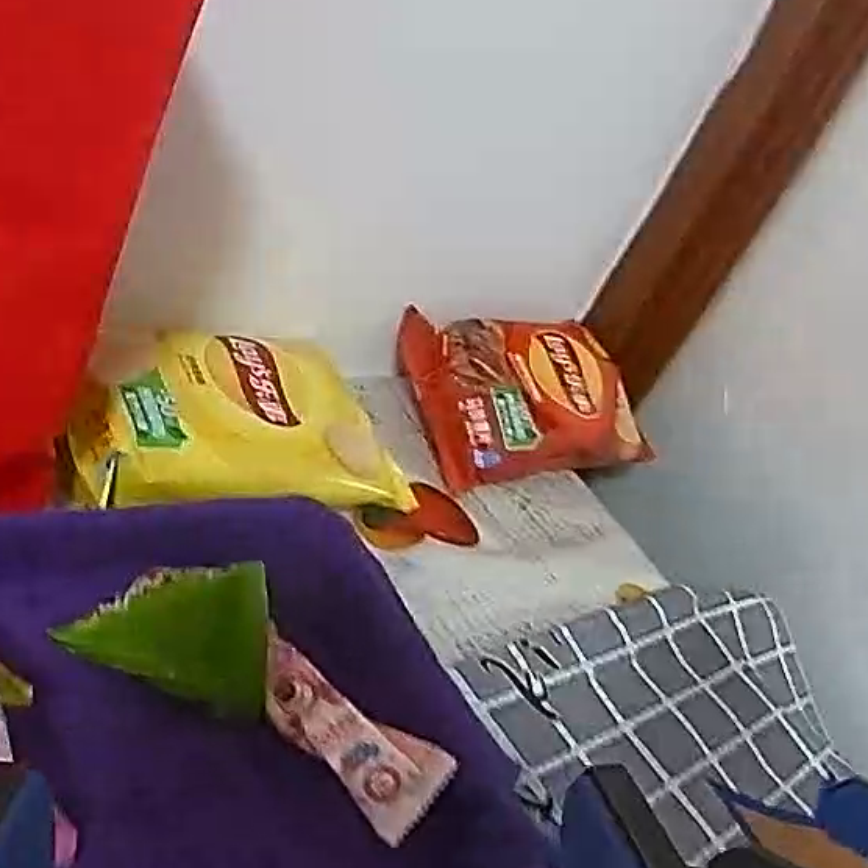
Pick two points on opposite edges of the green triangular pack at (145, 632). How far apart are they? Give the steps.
Physical size ≈ 8.7 cm
Endpoints: (59, 625), (272, 644)
Apparent size = √((272 − 59)² + (644 − 625)²) = 214 px
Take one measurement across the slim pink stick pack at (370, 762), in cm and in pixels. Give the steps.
Physical size ≈ 8.3 cm
Endpoints: (263, 682), (430, 807)
Apparent size = √((430 − 263)² + (807 − 682)²) = 209 px
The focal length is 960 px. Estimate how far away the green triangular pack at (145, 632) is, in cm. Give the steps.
Depth = focal length × physical size ÷ apparent size = 960 × 8.7 ÷ 214 = 39.0 cm
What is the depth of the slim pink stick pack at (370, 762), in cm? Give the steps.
Depth = focal length × physical size ÷ apparent size = 960 × 8.3 ÷ 209 = 38.1 cm
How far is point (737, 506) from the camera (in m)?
0.67
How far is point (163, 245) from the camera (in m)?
0.48
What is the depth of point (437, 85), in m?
0.48
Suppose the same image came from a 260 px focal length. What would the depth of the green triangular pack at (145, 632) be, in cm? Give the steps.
Depth = focal length × physical size ÷ apparent size = 260 × 8.7 ÷ 214 = 10.6 cm
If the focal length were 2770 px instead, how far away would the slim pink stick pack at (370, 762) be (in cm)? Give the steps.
Depth = focal length × physical size ÷ apparent size = 2770 × 8.3 ÷ 209 = 110.0 cm
